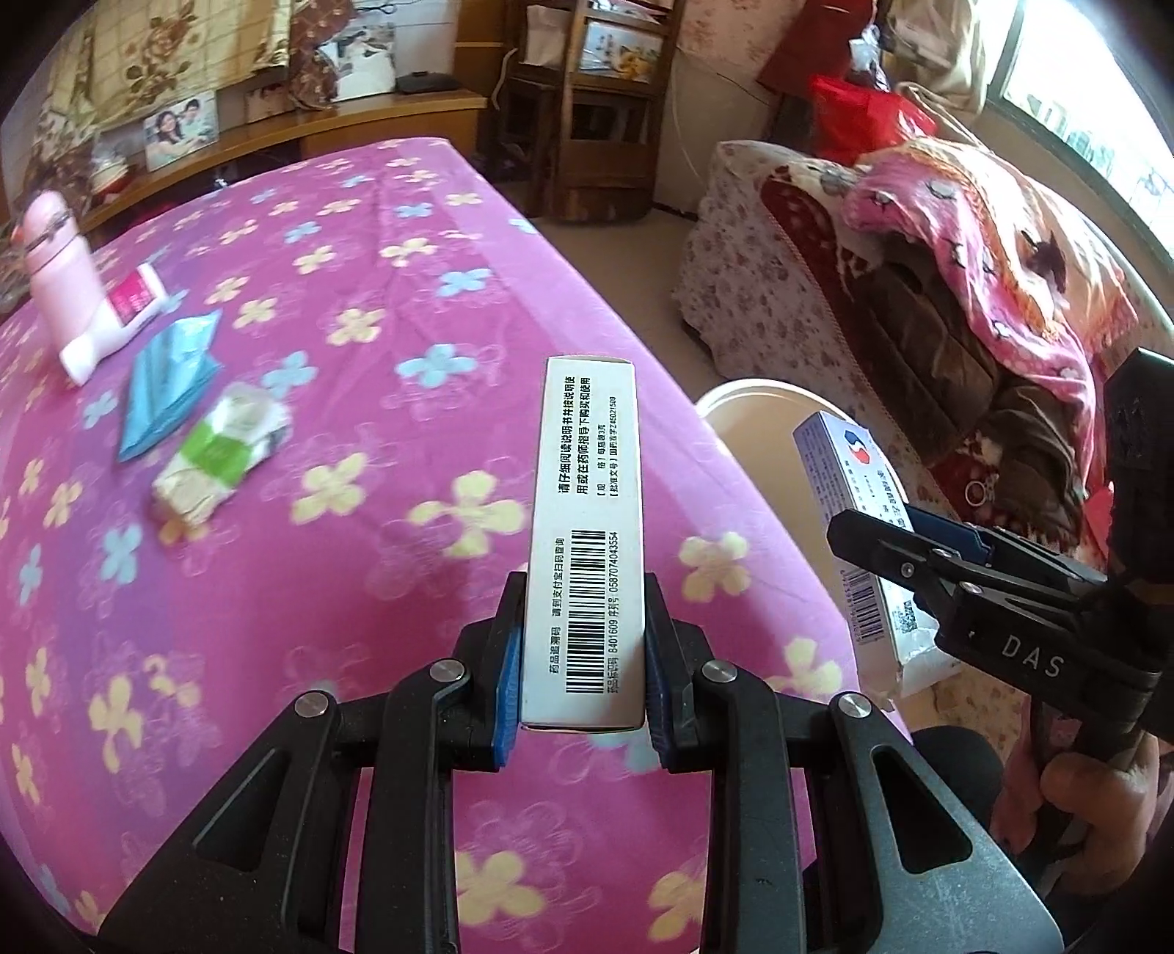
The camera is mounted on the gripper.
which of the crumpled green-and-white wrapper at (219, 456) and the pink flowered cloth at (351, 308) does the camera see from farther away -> the pink flowered cloth
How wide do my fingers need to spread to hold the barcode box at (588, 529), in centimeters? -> 2.7 cm
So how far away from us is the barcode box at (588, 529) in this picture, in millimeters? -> 107 mm
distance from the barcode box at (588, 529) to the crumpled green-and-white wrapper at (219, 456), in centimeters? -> 18.9 cm
